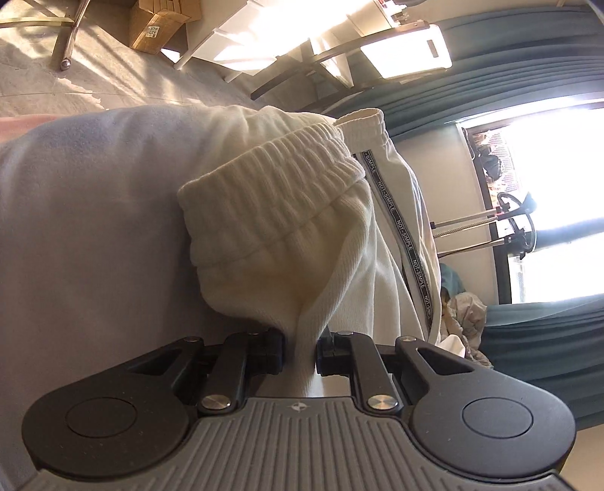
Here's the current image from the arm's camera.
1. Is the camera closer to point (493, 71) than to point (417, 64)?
no
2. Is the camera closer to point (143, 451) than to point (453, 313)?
yes
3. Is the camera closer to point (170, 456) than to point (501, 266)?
yes
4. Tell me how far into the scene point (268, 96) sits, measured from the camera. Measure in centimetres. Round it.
133 centimetres
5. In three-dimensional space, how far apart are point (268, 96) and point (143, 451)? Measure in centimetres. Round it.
156 centimetres
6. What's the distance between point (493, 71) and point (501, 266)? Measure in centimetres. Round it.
124 centimetres
